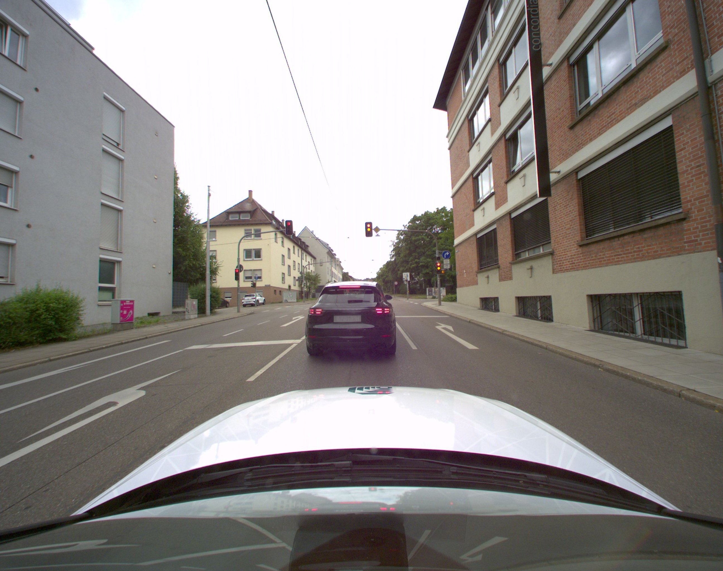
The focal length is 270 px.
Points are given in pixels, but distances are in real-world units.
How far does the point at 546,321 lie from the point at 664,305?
12.1 feet

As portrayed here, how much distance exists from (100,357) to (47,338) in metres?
3.86

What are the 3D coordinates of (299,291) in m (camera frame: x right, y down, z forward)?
(-11.17, 1.21, 45.16)

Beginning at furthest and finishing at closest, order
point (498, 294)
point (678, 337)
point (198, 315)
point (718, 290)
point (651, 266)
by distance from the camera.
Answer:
point (198, 315), point (498, 294), point (651, 266), point (678, 337), point (718, 290)

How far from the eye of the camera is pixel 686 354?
201 inches

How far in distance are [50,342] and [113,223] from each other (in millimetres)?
7736

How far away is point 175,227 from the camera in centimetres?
2131

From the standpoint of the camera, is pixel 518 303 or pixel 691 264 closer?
pixel 691 264

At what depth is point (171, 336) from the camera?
10.4 m

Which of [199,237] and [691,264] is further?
[199,237]

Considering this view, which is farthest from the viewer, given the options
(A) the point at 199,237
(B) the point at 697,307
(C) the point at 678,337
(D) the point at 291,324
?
(A) the point at 199,237

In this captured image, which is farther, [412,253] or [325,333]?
[412,253]

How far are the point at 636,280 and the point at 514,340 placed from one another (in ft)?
10.0

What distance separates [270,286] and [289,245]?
11708 mm

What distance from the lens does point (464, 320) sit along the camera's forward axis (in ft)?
39.0

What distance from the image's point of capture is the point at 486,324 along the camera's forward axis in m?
9.78

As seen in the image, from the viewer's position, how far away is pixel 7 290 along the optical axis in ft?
31.9

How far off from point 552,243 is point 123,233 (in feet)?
66.2

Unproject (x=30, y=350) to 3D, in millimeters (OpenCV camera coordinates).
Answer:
(-9795, 1922, 7888)

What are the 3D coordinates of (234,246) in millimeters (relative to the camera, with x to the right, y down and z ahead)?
(-18501, -5189, 37831)

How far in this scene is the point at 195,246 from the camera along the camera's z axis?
65.0ft

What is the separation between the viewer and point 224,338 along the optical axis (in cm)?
900

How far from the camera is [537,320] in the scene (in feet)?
33.2
